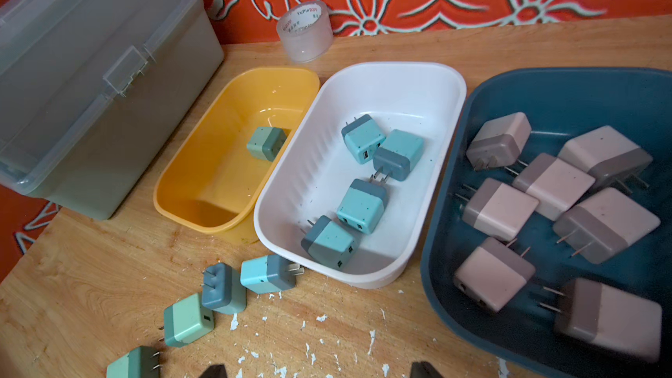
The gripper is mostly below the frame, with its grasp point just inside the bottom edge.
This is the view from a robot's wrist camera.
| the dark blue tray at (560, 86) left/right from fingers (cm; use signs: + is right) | +22.2 |
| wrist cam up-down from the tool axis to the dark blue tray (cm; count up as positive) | +8.7 |
